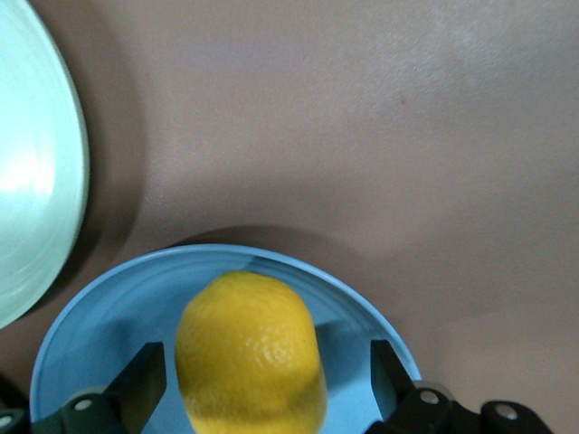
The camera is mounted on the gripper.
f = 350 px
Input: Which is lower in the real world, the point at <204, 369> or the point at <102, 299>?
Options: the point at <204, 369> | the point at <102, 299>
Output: the point at <102, 299>
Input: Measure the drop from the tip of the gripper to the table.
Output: 17 mm
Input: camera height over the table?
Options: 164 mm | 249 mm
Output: 164 mm
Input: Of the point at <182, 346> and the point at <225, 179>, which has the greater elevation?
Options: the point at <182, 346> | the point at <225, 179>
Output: the point at <182, 346>
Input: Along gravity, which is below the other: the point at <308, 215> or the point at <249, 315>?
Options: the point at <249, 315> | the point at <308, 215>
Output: the point at <308, 215>
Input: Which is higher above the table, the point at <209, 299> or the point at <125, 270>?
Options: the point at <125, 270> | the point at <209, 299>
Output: the point at <209, 299>
